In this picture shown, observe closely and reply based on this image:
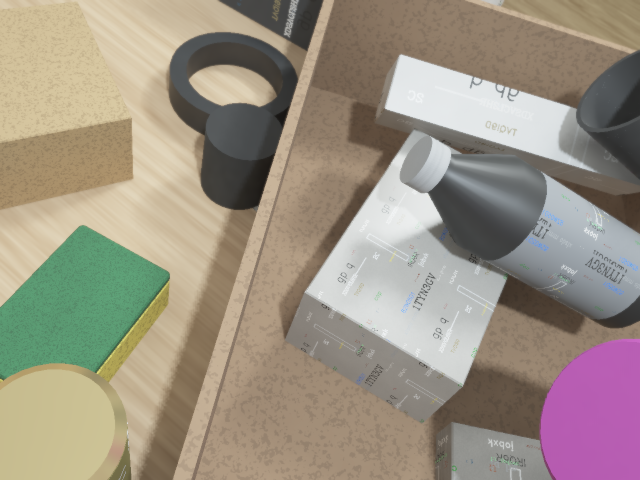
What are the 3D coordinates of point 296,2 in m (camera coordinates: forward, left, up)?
(0.538, 0.020, 0.203)

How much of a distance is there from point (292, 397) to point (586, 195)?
0.32 meters

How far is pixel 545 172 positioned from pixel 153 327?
300 mm

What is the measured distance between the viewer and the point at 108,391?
8.98 inches

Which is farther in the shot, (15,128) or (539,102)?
(539,102)

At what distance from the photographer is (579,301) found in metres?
0.38

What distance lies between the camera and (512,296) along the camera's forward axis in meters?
0.46

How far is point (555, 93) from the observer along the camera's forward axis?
500 mm

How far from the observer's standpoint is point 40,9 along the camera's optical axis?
433 millimetres

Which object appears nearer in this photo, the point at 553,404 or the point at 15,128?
the point at 553,404

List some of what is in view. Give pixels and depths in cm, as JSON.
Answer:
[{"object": "box", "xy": [399, 300], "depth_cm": 35.8}]

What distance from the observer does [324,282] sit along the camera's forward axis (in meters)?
0.35

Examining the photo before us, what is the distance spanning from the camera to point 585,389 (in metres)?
0.26

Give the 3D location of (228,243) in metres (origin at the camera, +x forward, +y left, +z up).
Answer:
(0.434, 0.063, -0.002)

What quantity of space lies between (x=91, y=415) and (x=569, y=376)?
0.627 ft

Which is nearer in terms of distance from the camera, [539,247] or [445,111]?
[539,247]

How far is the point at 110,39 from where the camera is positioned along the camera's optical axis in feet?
1.71

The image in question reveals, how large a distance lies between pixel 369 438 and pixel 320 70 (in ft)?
0.99
